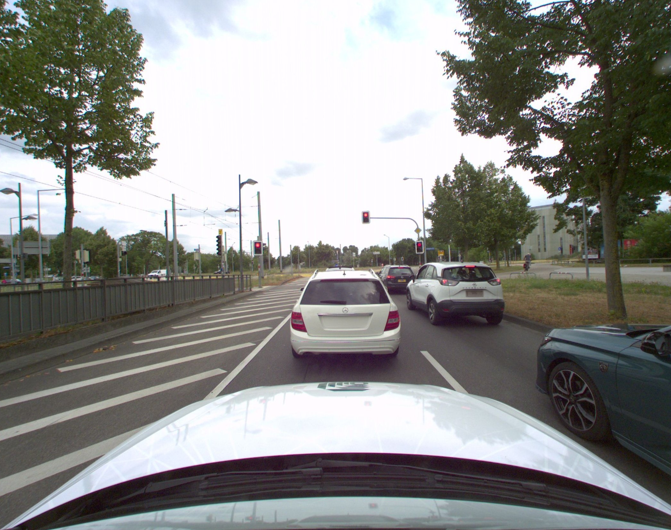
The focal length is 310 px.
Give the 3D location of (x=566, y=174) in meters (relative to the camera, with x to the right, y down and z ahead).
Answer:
(5.74, -2.23, 7.63)

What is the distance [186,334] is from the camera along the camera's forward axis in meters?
7.08

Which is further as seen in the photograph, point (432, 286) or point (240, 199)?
point (240, 199)

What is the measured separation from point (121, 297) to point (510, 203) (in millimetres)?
39531

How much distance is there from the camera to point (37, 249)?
29.7 m

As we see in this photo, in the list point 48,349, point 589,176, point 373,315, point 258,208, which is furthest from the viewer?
point 258,208

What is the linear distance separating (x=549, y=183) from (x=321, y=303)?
24.7ft

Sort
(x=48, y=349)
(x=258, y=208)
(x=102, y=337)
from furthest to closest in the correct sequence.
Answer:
(x=258, y=208) → (x=102, y=337) → (x=48, y=349)

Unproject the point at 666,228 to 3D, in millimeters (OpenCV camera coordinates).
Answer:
(39232, -4263, 36225)

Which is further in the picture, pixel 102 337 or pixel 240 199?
pixel 240 199

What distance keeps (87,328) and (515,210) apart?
39.8 metres

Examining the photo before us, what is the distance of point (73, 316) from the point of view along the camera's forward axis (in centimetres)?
621

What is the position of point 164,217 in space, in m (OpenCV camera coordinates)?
(-5.25, -1.43, 9.57)

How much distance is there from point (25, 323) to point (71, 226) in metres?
2.36

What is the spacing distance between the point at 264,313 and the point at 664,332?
9.09m

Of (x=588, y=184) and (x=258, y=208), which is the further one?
(x=258, y=208)

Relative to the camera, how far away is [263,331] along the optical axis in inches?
288

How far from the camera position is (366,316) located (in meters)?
4.41

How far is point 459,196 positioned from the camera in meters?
31.7

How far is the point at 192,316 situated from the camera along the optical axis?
31.3 ft

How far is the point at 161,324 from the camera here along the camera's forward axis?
26.2ft

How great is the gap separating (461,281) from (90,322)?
8.34m

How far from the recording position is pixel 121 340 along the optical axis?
647 cm
